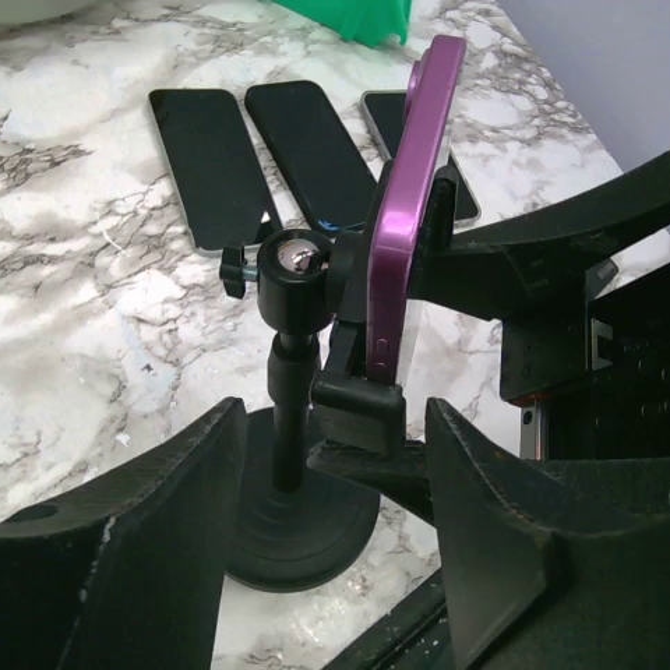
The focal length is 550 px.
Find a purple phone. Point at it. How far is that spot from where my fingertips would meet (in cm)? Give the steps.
Where the fingertips would meet: pixel (335, 411), depth ~ 14.9 cm
Purple phone: pixel (434, 73), depth ~ 11.7 cm
Forward = object depth - fingertip depth = 11.7 - 14.9 = -3.2 cm
Right of the fingertips ~ 2.3 cm
Down from the fingertips ~ -7.7 cm
Distance = sqrt(forward**2 + right**2 + down**2) = sqrt((-3.2)**2 + 2.3**2 + (-7.7)**2) = 8.6 cm
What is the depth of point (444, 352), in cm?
44.3
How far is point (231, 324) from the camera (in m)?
0.380
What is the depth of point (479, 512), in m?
0.084
